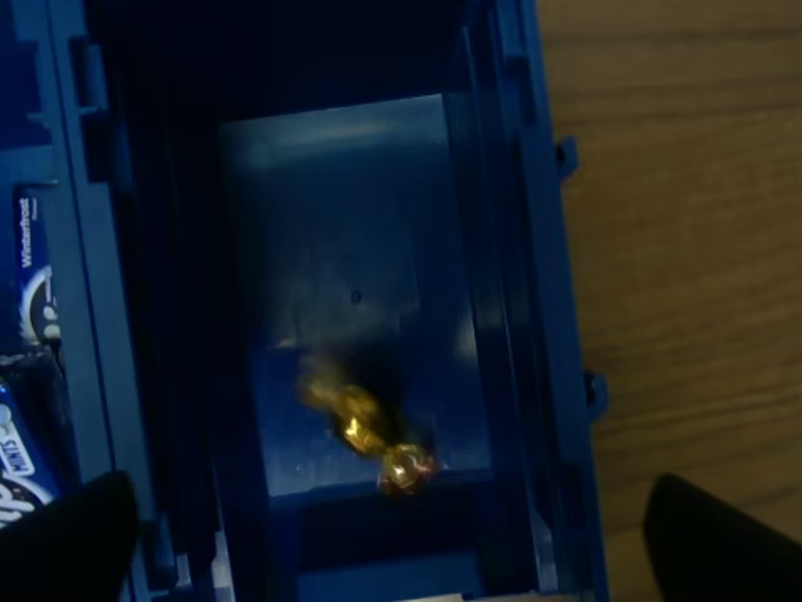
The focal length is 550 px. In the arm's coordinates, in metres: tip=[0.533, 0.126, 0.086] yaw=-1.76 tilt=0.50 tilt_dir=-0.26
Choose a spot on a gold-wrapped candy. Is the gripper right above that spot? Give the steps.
Gold-wrapped candy: pixel (371, 428)
Spot straight below the gripper: (388, 392)
Offset right in the image ≈ -0.006 m
Offset up in the image ≈ -0.010 m
Image right, in the arm's axes = (cos(yaw), sin(yaw)) = (cos(-1.76), sin(-1.76)) = (-0.188, -0.982)
Image up, in the arm's axes = (-sin(yaw), cos(yaw)) = (0.982, -0.188)
Move = offset right × image right + offset up × image up = -0.006 × (-0.188, -0.982) + (-0.010) × (0.982, -0.188) = (-0.009, 0.008) m
New position = tip + move = (0.533, 0.126) + (-0.009, 0.008) = (0.524, 0.134) m
Length of the move = √((-0.009)² + 0.008²) = 0.012 m
Lined up (within 0.02 m)? 0.012 < 0.02, so yes
